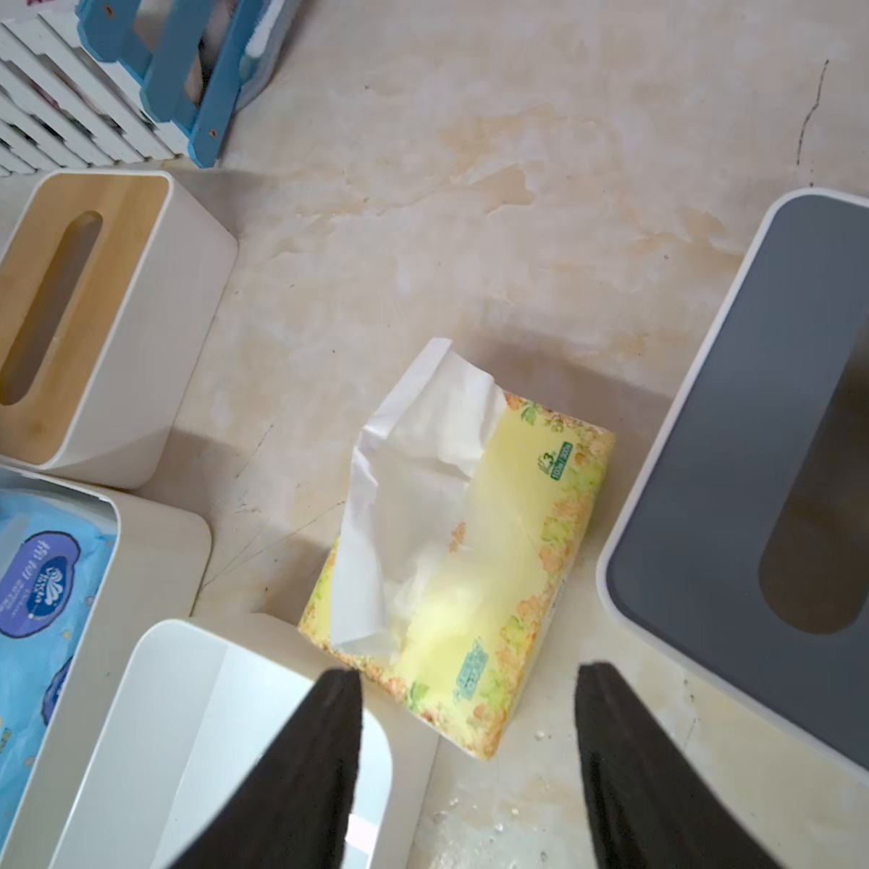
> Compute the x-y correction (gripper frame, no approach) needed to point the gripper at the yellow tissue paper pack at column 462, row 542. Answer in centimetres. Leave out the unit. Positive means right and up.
[-0.1, -3.4]
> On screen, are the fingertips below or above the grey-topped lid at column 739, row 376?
Below.
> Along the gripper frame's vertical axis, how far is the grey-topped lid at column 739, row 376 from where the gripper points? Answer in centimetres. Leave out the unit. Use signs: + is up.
2.4
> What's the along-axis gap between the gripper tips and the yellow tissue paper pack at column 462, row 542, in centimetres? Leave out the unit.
8.8
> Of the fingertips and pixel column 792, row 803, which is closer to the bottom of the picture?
Pixel column 792, row 803.
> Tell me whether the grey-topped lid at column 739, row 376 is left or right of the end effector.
right
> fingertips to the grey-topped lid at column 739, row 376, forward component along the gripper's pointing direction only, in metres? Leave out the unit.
0.105
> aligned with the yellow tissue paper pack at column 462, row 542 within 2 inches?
Yep.
